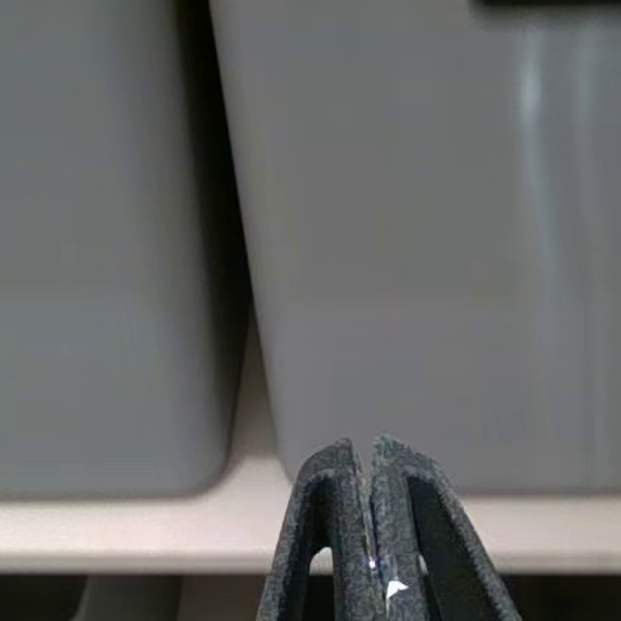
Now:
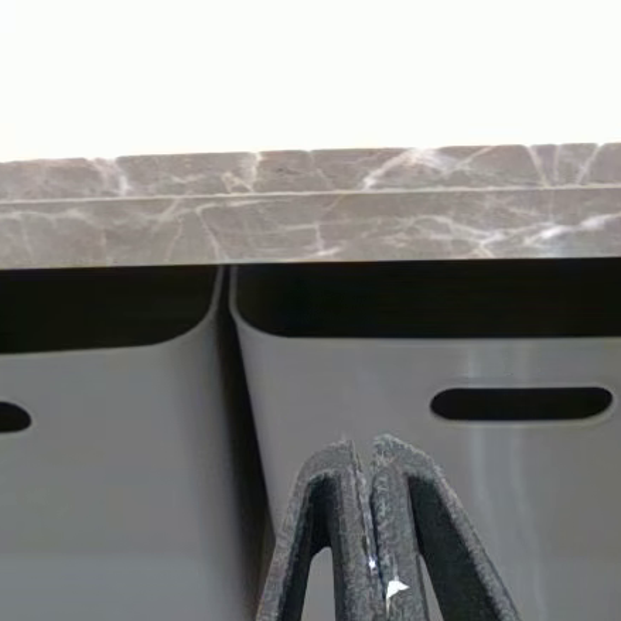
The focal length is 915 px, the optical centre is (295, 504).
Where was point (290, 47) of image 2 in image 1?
out of view
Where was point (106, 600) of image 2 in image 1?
[34, 378]
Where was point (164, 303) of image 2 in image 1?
out of view
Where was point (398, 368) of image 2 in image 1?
out of view
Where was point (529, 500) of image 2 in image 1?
[600, 176]
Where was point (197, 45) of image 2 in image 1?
out of view
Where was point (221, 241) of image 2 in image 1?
out of view
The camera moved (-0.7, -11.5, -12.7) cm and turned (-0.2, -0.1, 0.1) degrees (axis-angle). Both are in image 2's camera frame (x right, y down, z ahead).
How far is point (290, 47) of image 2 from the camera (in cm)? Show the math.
In image 1: out of view, so can't triangulate
Depth by eye ≈ 28.3 cm
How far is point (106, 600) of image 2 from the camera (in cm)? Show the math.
In image 1: (34, 378)
Lens distortion: small
Corrected for the turn = (34, 378) rotated by (0.2, 0.1, -0.1) degrees = (35, 375)
Shift in y = 375 − 600 = -225 px
Pixels from centre = 375 − 504 = -129 px
Depth = (focal length × move down − pixels from centre × move ahead) / shift = (915 × (-11.5) − (-129) × (-12.7)) / (-225) = (-10522.5 − 1638.3) / (-225) = -12160.8 / (-225) = 54.0 cm
